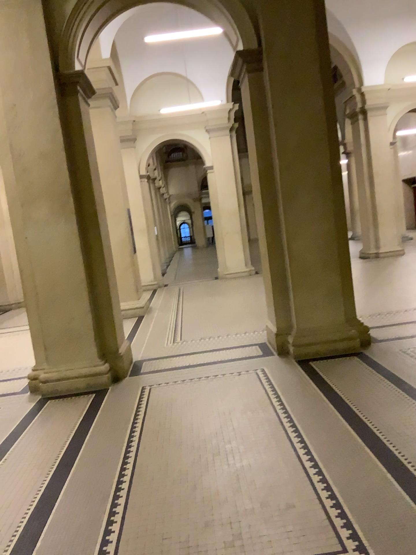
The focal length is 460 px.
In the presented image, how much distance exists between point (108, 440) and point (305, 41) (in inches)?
164

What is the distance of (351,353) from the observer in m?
4.80

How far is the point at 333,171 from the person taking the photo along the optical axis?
15.7 ft

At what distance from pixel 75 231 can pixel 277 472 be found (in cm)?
315

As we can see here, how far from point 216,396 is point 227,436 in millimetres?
814

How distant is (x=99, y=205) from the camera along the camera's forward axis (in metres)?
4.97

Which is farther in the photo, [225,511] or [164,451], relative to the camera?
[164,451]

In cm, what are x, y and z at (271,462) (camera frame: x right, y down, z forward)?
(39, 117, 284)

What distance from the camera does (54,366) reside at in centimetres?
476

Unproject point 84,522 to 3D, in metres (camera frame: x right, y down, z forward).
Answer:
(-0.66, 1.35, 2.48)

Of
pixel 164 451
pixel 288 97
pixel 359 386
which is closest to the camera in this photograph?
pixel 164 451

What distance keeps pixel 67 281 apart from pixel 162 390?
148 cm

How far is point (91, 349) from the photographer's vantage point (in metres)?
4.80

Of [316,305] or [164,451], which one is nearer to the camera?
[164,451]

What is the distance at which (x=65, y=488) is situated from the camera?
9.33 ft

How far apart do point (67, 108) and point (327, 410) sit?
3.80m

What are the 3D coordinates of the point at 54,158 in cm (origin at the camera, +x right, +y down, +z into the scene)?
(-152, -113, 459)

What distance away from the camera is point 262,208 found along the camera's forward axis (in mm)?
4820

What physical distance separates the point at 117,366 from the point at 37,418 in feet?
3.51

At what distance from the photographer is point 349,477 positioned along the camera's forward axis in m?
2.54

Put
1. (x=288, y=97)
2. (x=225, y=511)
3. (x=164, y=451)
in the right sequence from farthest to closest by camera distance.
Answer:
(x=288, y=97) → (x=164, y=451) → (x=225, y=511)

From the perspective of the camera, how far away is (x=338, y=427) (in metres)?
3.16

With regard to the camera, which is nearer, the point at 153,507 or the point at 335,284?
the point at 153,507
